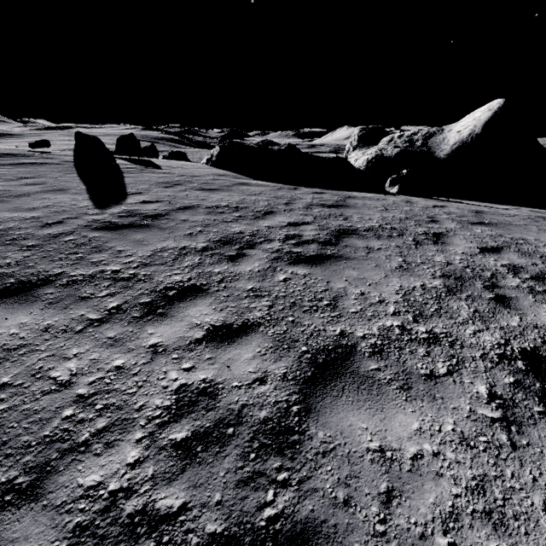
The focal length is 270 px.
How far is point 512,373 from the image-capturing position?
9.01 ft

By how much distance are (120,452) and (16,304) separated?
2.64 meters

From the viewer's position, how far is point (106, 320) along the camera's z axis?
10.4 feet

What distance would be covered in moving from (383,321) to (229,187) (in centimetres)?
801

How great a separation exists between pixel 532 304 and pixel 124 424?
17.1ft

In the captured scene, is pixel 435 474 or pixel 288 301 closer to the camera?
pixel 435 474

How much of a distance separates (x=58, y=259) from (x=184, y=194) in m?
4.70

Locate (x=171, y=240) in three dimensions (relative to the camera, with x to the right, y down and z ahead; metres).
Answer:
(-2.00, -0.64, 5.35)

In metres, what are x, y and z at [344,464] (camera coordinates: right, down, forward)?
(0.50, 1.35, 1.93)

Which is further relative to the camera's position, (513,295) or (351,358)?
(513,295)

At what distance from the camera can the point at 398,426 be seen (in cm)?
220

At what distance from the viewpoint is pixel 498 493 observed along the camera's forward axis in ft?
5.95

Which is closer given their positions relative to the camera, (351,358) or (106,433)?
(106,433)

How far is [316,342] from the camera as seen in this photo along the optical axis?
3.01m

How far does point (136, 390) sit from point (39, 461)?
704mm

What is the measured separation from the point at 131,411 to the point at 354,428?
1.79 meters

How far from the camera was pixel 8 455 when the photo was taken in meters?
1.88

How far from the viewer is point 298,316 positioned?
134 inches

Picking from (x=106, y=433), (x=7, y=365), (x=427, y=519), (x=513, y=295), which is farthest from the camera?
(x=513, y=295)

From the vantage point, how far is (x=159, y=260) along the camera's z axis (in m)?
4.56

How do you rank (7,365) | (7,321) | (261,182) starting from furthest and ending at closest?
1. (261,182)
2. (7,321)
3. (7,365)

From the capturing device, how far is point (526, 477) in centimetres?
191

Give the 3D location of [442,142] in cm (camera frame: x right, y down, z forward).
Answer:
(1125, -870, 1814)
